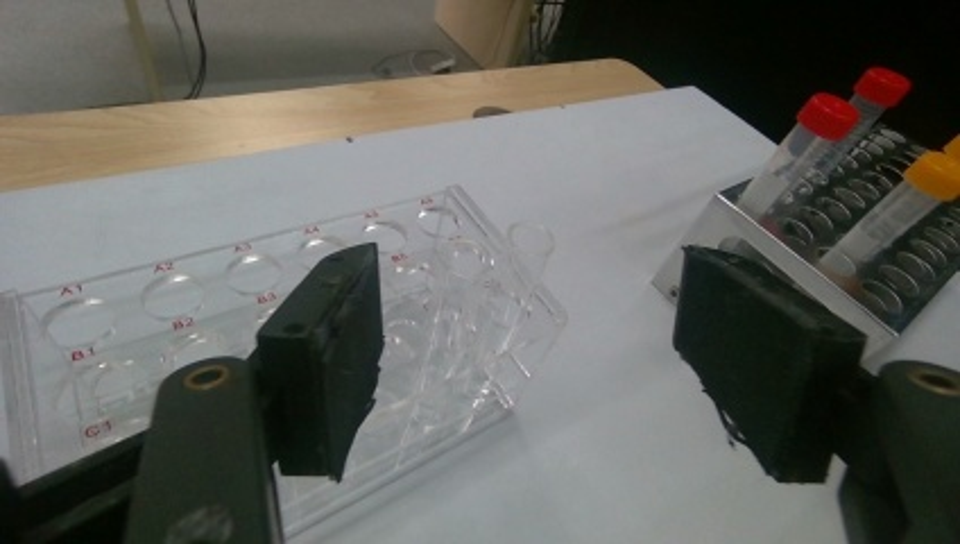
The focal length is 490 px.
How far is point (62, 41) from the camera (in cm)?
150.2
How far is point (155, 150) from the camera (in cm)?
31.9
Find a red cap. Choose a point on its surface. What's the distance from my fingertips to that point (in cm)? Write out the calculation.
Where the fingertips would meet: pixel (523, 280), depth ≈ 11.2 cm
Red cap: pixel (827, 116), depth ≈ 20.9 cm
Forward = object depth - fingertip depth = 20.9 - 11.2 = 9.7 cm
Right of the fingertips ≈ 14.0 cm
Down from the fingertips ≈ -6.9 cm
Total distance = √(forward² + right² + down²) = √(9.7² + 14.0² + (-6.9)²) = 18.4 cm
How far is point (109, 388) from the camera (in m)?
0.129
